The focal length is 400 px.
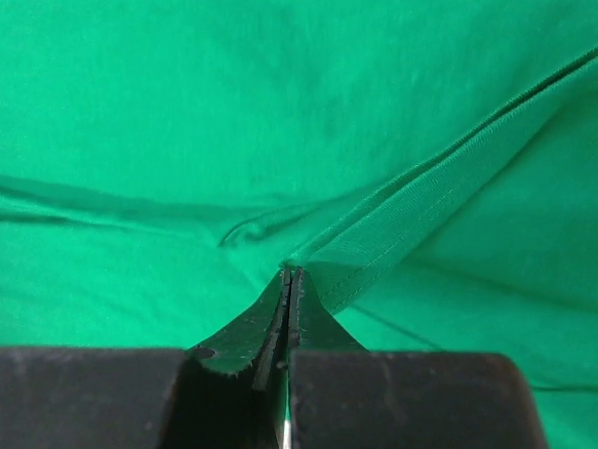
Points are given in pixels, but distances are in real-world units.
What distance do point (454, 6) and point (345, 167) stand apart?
7.4 cm

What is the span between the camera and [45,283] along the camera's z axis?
0.832 ft

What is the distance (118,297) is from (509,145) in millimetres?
218

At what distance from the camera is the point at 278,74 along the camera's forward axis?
17.8 centimetres

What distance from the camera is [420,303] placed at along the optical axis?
181 millimetres

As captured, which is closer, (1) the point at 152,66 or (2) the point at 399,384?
(2) the point at 399,384

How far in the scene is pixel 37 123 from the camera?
0.740 ft

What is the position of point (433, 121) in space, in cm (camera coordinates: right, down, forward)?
(5.4, -4.1, 16.1)

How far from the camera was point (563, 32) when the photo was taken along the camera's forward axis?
14.2 centimetres

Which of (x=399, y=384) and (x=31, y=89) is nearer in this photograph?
(x=399, y=384)

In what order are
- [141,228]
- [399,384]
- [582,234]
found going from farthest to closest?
[141,228]
[582,234]
[399,384]

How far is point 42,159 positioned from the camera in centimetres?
23.0

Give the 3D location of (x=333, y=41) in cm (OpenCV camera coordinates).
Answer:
(1.4, -7.5, 16.6)

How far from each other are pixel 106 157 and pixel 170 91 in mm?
54

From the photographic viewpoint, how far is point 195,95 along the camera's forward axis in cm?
19.3

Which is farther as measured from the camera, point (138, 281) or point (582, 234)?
point (138, 281)

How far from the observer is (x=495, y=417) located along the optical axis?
30mm

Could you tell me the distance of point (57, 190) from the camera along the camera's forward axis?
0.23 m

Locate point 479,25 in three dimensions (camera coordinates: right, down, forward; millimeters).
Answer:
(68, -75, 150)

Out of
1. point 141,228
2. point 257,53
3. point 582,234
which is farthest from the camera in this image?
point 141,228

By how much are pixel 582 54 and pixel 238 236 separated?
159 millimetres

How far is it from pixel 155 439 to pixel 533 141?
0.542 feet

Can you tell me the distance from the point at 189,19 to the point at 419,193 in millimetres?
130
